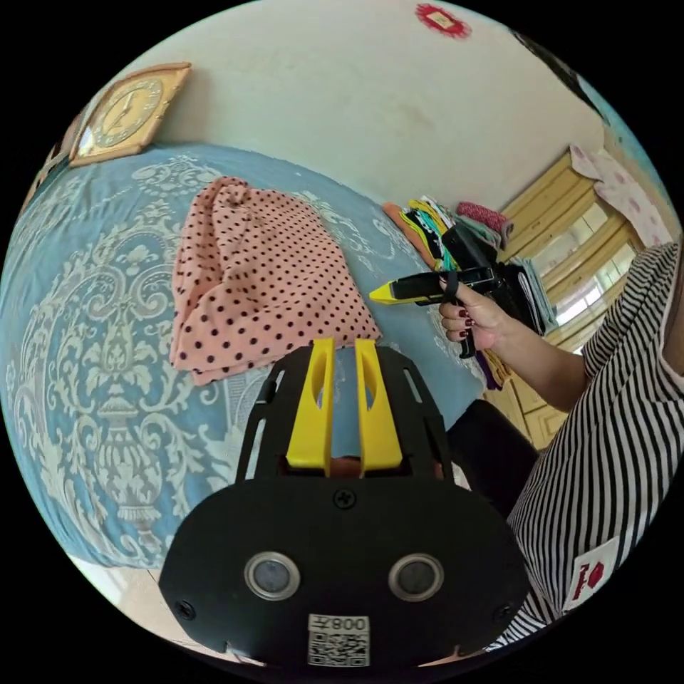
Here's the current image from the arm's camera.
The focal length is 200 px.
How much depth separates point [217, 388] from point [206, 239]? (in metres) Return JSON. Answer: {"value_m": 0.046}
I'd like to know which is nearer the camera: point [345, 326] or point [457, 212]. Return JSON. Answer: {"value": "point [345, 326]"}
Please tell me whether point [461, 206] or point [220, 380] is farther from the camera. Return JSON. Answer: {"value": "point [461, 206]"}
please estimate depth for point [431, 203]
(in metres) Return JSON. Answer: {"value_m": 0.860}
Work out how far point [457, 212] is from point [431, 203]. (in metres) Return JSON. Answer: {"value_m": 0.757}
